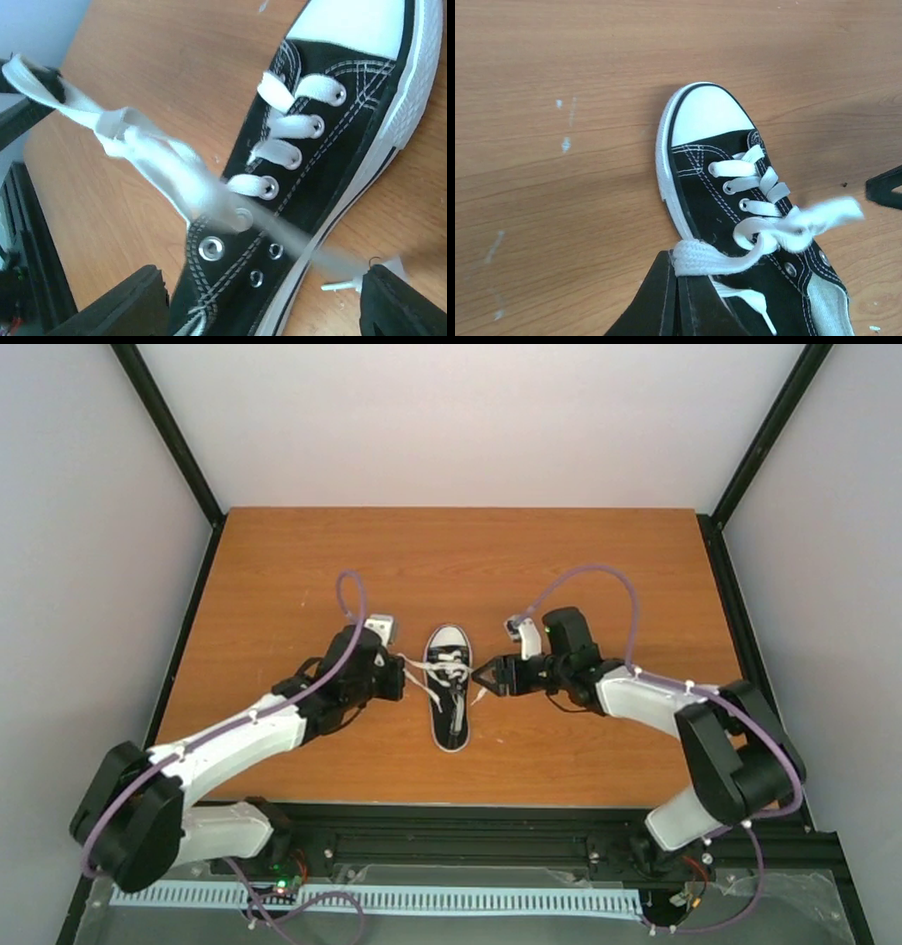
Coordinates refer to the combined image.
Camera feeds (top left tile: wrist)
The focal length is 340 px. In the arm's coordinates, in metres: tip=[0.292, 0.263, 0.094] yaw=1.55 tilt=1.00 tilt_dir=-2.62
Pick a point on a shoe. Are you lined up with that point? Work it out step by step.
Shoe: at (345, 155)
Where the gripper would land if it went straight down: (375, 286)
Error right in the picture ≈ 0.006 m, ignoring height (the point only appears left of the landing spot because of the viewpoint)
Error up in the picture ≈ 0.053 m
Picture right, in the arm's axes = (cos(yaw), sin(yaw)) = (cos(1.55), sin(1.55)) = (0.021, 1.000)
Picture up, in the arm's axes = (-sin(yaw), cos(yaw)) = (-1.000, 0.021)
Move = error right × picture right + error up × picture up = 0.006 × (0.021, 1.000) + 0.053 × (-1.000, 0.021) = (-0.053, 0.007) m
Target = tip + move = (0.292, 0.263) + (-0.053, 0.007) = (0.239, 0.270) m
Length of the move = √((-0.053)² + 0.007²) = 0.053 m
Lined up (within 0.02 m)? 0.053 ≥ 0.02, so no
